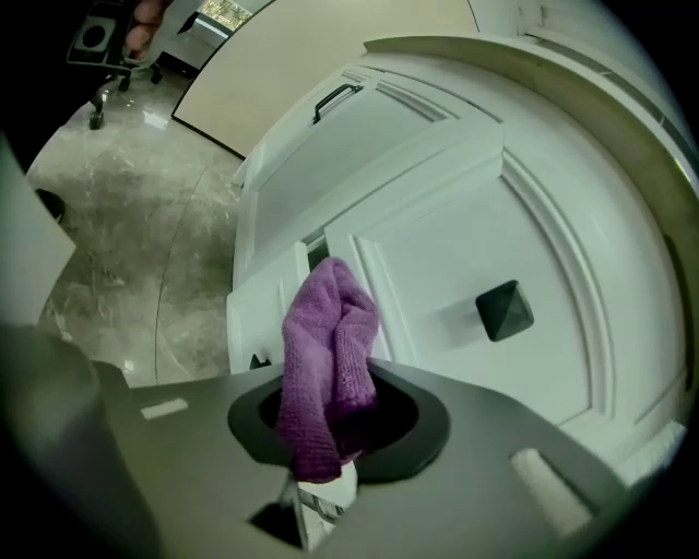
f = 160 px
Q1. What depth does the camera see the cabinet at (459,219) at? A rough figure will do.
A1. Measured from the camera, the cabinet at (459,219) is 4 inches away.

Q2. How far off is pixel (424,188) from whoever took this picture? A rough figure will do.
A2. From the viewpoint of this photo, pixel (424,188) is 5 inches away.

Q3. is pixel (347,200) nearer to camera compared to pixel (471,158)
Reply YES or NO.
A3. NO

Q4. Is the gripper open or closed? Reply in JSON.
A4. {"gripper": "closed"}

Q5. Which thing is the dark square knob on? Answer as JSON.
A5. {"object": "dark square knob", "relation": "on", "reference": "white panelled front"}

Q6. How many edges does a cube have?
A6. A cube has twelve edges.

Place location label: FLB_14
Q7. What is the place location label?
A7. FLB_14

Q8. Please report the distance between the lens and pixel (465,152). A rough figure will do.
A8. The estimated depth of pixel (465,152) from the camera is 4 inches.

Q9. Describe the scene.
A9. A wide, round-edged view shows a purple knitted or cloth item at the gripper, in front of white panelled cabinet fronts with dark handles. A shiny grey marble-look floor is on the left. Something with small wheels stands on the floor at the top left.

